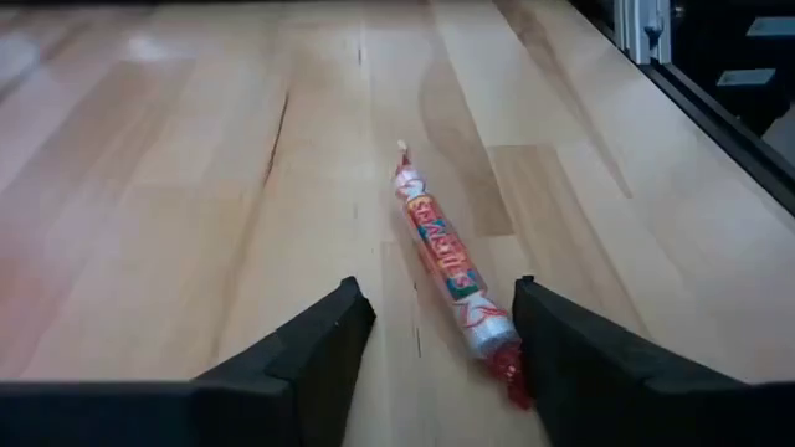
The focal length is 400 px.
Straight-line range from the fingertips to the thin candy stick: 1 cm.
